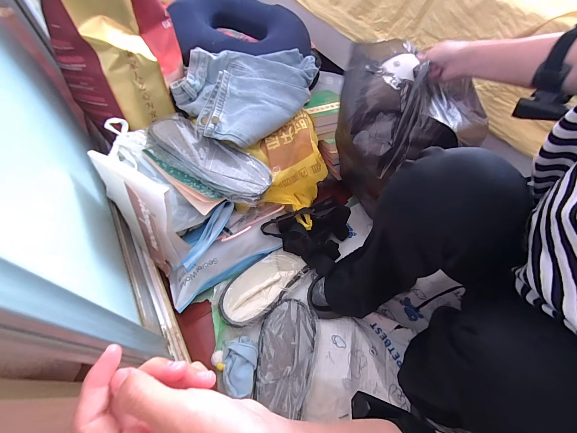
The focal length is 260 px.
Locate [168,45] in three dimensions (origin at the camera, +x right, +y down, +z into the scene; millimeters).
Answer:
(-249, -357, 543)

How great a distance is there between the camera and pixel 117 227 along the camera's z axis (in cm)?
49.8

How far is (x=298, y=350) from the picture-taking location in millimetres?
514

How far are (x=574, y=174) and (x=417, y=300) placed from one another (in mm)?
446

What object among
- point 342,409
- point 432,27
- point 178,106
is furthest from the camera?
point 432,27

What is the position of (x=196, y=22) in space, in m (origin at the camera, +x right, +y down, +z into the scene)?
(-0.276, -0.580, 0.780)

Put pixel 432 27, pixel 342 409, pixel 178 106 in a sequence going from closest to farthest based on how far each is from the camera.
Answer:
pixel 342 409
pixel 178 106
pixel 432 27

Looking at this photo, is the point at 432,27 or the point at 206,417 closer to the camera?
the point at 206,417

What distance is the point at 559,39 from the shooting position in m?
0.347

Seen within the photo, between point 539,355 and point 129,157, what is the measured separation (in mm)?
642

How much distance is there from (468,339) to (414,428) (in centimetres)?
10.0

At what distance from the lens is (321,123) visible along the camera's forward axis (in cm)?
69.7

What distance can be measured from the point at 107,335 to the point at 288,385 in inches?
13.56

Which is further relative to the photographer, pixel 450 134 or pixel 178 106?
pixel 178 106

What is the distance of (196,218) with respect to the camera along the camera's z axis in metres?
0.521

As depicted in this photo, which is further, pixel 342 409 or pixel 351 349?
pixel 351 349

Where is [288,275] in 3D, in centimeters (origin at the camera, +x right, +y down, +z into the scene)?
(0.0, 13.2, 58.0)

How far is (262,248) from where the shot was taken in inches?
24.06

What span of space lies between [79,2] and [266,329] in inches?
25.56

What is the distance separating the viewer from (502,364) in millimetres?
203

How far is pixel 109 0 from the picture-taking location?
43.4cm

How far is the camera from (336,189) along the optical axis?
76.9 centimetres

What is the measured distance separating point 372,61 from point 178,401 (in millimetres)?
491
